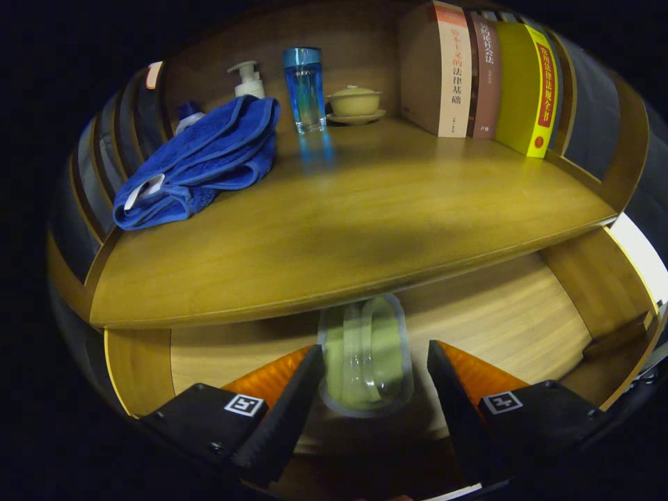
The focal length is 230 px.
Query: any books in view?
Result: Yes, on the right.
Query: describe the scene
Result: A fisheye view of a wooden surface with a blue towel, a pump bottle, a blue-tinted clear bottle, a small lidded bowl and some upright books. Below it is an open drawer with a green, clear-edged item inside. Two black and orange gripper fingers with square markers reach in from the bottom.
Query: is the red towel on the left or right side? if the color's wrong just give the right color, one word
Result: Blue
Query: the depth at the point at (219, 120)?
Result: 15.8cm
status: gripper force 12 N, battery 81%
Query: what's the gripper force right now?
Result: 12 N
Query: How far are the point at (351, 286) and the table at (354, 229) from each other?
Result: 3.9cm
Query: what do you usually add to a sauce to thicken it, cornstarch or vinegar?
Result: Cornstarch
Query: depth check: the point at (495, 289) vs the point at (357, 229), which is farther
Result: The point at (495, 289)
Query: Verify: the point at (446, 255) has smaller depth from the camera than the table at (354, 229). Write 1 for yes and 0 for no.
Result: 1
